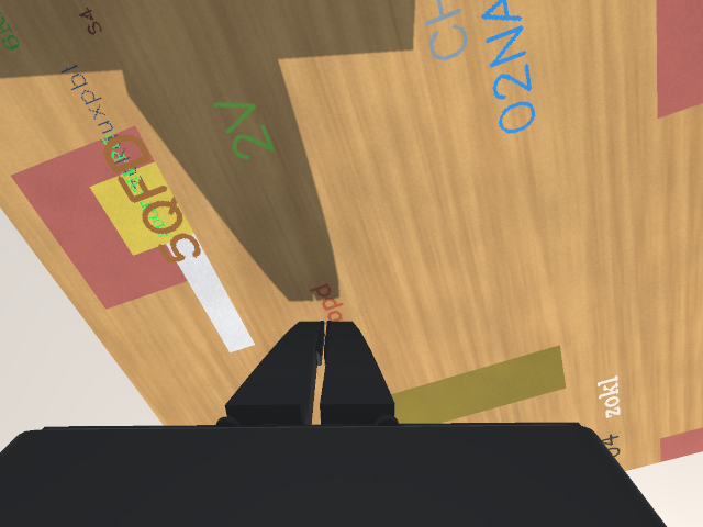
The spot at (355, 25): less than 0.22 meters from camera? Yep
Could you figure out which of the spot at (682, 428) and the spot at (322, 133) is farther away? The spot at (682, 428), I'd say.
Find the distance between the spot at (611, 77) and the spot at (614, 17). ~0.016 meters
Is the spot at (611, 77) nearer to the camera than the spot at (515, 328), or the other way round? The spot at (611, 77) is in front.
